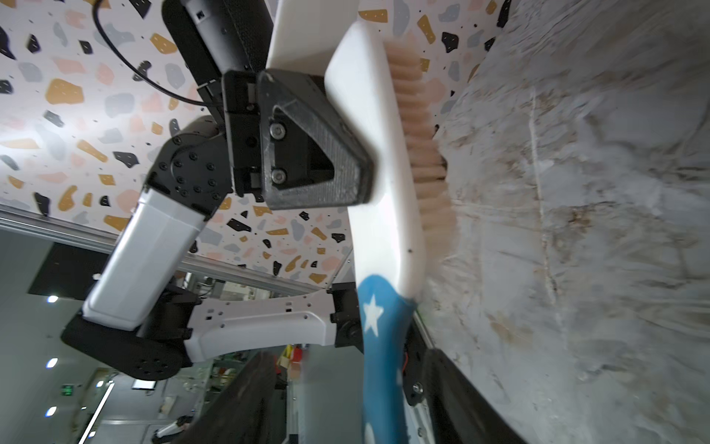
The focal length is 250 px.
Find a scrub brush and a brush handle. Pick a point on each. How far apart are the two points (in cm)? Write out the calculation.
Scrub brush: pixel (403, 225), depth ≈ 7.5 cm
Brush handle: pixel (385, 309), depth ≈ 7.8 cm
Gap across the image ≈ 2.5 cm
Depth gap = 7.8 - 7.5 = 0.3 cm
Distance = √(gap across the image² + depth gap²) = √(2.5² + 0.3²) = 2.5 cm
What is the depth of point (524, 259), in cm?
31.1
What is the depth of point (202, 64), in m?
0.185
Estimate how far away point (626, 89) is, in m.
0.274
